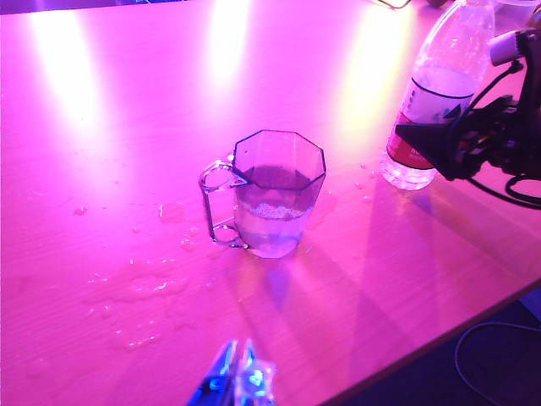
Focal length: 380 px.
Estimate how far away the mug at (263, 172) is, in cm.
36.2
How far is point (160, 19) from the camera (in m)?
0.743
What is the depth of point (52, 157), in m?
0.443
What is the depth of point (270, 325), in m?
0.327
